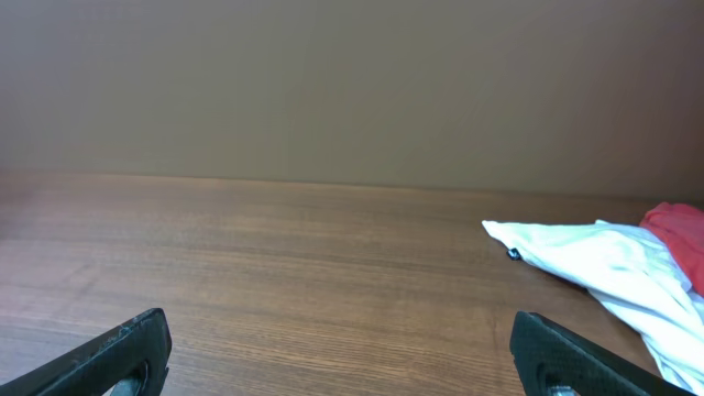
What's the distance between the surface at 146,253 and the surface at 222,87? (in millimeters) 296 millimeters.
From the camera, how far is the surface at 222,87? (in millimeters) 598 millimeters.
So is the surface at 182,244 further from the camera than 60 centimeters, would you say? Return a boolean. False
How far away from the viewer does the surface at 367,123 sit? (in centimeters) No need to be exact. 59 centimeters.
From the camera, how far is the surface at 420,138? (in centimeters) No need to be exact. 58 centimeters.
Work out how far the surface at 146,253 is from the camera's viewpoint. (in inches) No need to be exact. 18 inches.
